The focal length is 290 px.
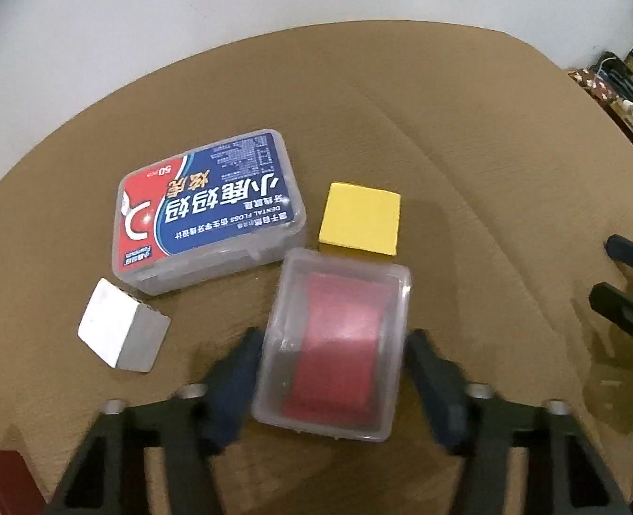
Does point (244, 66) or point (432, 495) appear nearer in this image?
point (432, 495)

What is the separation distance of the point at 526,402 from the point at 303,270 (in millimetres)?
123

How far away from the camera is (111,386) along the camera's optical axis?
10.5 cm

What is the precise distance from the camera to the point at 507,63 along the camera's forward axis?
0.231m

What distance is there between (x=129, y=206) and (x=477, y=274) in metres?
0.164

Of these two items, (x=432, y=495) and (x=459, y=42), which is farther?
(x=459, y=42)

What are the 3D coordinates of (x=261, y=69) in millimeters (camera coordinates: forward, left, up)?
(199, 48, 155)

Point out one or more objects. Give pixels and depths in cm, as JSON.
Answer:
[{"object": "yellow cube", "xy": [360, 218], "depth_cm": 9.9}, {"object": "white cube", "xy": [120, 329], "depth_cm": 8.7}, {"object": "brown table", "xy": [480, 167], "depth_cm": 15.3}]

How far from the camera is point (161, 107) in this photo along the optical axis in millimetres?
185

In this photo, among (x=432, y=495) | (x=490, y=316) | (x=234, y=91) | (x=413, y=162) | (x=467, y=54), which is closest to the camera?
(x=432, y=495)

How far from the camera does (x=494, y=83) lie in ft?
0.662

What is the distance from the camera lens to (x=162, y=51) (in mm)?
219

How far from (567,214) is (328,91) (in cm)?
19.1

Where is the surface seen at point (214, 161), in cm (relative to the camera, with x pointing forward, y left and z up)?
(11.2, 4.3, 4.0)

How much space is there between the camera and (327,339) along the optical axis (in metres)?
0.096

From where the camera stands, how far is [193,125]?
17.1cm

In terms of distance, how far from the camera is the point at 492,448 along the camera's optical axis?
1.90 inches

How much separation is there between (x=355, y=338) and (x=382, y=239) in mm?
35
